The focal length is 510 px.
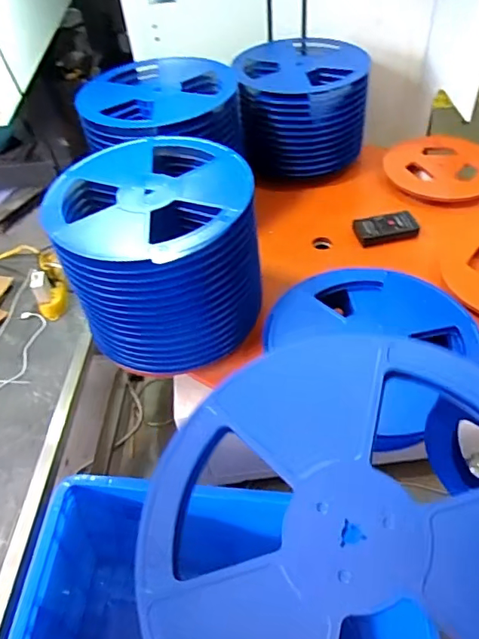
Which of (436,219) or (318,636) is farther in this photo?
(436,219)

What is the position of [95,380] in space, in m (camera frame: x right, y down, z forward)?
(-0.435, 0.185, 1.549)

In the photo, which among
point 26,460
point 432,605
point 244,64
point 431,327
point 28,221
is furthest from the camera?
point 28,221

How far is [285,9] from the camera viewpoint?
1448mm

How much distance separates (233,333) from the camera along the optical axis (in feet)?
2.88

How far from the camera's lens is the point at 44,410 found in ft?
3.17

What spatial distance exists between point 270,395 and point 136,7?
1.26 m

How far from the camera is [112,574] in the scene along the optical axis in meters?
1.08

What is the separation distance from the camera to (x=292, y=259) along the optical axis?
44.67 inches

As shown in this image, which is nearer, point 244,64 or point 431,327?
point 431,327

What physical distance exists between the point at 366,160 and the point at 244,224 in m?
0.70

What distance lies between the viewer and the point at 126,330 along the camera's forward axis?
834 millimetres

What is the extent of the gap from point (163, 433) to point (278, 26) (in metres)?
1.21

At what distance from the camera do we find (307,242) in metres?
1.15

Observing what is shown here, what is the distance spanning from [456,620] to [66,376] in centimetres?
85.1

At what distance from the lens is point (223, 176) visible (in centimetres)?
83.0

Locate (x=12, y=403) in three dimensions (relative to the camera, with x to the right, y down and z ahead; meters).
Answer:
(-0.431, 0.159, 0.975)

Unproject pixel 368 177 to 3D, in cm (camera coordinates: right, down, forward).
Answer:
(31.2, -34.2, 124.4)

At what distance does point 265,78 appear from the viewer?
3.857ft

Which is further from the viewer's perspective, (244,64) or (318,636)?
(244,64)

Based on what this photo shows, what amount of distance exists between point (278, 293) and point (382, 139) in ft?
2.89

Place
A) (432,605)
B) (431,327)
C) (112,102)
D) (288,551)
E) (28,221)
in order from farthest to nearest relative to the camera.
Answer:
(28,221) > (112,102) > (431,327) > (288,551) > (432,605)
